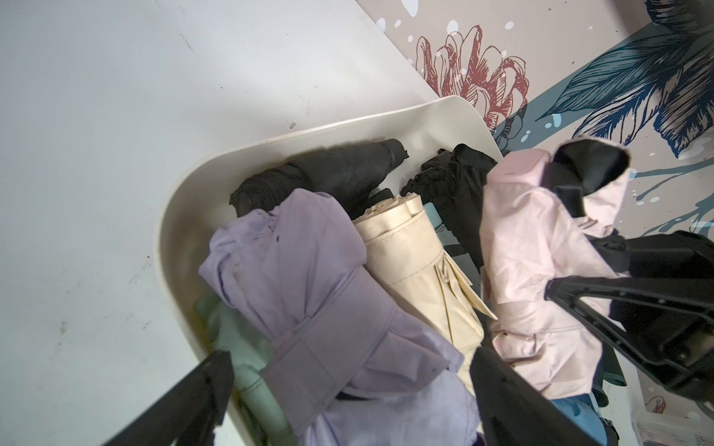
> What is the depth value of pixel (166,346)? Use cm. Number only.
15.1
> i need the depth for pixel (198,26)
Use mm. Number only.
227
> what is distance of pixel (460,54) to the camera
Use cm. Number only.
44.0
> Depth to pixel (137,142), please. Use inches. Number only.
6.9
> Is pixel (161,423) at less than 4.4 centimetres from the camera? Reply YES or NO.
NO
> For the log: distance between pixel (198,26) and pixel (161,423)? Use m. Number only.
0.283
